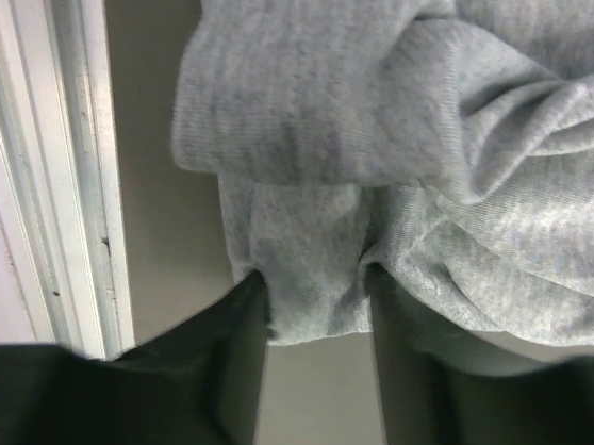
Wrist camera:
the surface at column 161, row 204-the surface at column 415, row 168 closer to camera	surface at column 415, row 168
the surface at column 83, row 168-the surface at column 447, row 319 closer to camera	surface at column 447, row 319
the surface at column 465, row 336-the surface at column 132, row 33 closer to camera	surface at column 465, row 336
